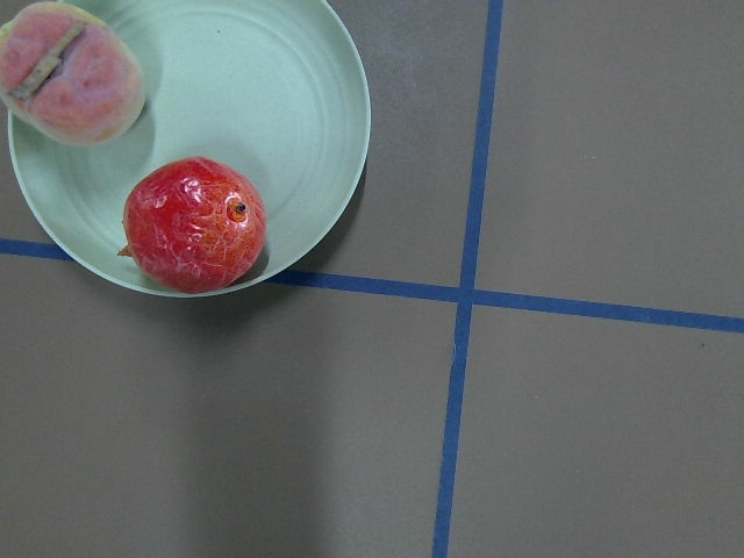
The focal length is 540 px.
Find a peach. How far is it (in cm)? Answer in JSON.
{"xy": [71, 78], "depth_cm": 30.0}
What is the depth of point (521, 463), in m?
0.37
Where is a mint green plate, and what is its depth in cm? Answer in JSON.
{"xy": [257, 81], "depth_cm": 37.0}
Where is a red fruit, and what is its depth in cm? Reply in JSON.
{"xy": [194, 215], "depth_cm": 29.2}
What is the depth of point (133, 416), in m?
0.36
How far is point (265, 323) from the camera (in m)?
0.37
